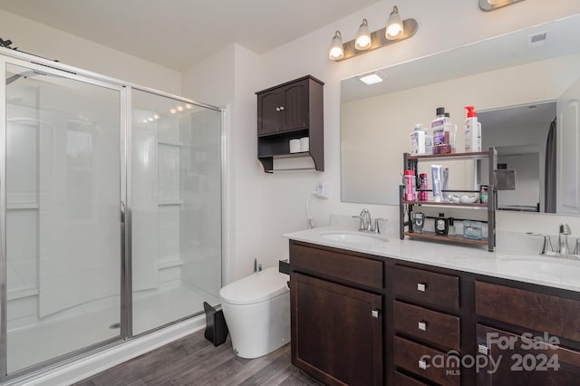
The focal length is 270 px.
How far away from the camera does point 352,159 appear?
1985mm

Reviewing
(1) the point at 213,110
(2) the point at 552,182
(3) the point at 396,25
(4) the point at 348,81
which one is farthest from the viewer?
(1) the point at 213,110

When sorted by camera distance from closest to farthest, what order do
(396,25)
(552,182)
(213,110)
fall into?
(552,182)
(396,25)
(213,110)

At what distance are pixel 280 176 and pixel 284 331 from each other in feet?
4.22

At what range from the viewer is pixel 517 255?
4.04ft

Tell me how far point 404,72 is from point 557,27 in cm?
71

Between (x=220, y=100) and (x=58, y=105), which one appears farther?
(x=220, y=100)

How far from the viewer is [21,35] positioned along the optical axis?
2.08m

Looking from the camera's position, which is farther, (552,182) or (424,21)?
(424,21)

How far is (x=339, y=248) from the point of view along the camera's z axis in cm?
142

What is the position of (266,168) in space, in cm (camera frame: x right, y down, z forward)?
(-22, -23, 251)

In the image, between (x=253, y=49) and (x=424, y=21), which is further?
(x=253, y=49)

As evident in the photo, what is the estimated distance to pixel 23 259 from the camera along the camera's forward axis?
1.82 m

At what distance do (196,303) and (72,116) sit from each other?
1.83 meters

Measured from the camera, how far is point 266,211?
102 inches

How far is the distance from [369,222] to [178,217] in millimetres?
1792

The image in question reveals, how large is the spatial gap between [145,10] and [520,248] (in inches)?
112

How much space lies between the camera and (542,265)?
3.86 ft

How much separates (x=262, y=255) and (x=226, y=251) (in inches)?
13.8

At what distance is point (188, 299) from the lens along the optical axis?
2.53 m

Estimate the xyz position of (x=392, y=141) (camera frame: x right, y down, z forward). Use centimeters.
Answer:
(69, -34, 179)

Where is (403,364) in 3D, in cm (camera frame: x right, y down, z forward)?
(51, 76, 119)

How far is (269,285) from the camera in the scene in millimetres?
1923
